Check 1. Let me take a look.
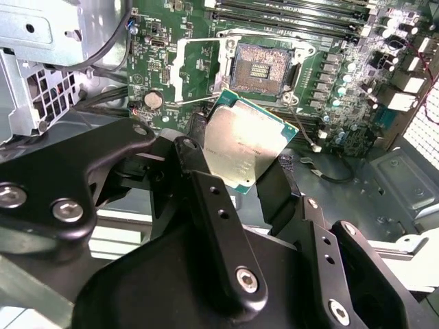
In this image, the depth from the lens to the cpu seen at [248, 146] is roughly 14.6 cm.
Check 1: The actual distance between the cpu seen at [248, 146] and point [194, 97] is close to 18.5 cm.
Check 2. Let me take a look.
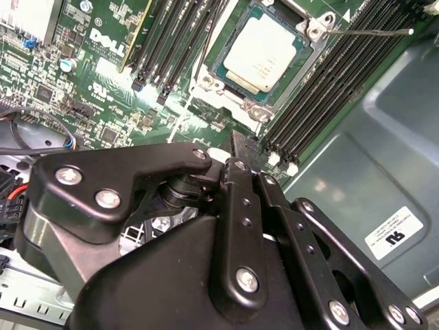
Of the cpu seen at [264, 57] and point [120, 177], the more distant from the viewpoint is the cpu seen at [264, 57].
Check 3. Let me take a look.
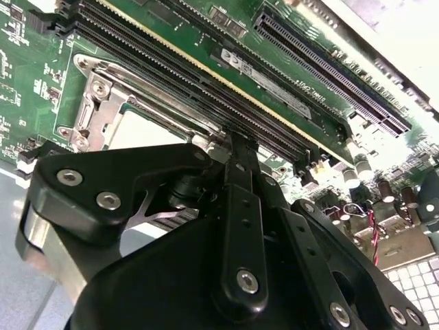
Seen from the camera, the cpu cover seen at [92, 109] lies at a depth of 15.0 cm.
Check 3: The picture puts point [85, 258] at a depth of 6.6 cm.
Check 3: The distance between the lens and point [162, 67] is 12.8 cm.
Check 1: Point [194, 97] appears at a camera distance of 31.2 cm.
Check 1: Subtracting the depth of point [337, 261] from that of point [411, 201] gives 15.8 cm.
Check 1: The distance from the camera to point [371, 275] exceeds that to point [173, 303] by 3.6 cm.
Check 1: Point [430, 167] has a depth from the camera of 25.2 cm.
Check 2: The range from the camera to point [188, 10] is 18.6 cm.
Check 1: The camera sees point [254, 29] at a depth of 26.7 cm.
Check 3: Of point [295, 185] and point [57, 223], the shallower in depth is point [57, 223].
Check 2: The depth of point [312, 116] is 22.5 cm.
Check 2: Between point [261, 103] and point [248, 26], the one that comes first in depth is point [248, 26].
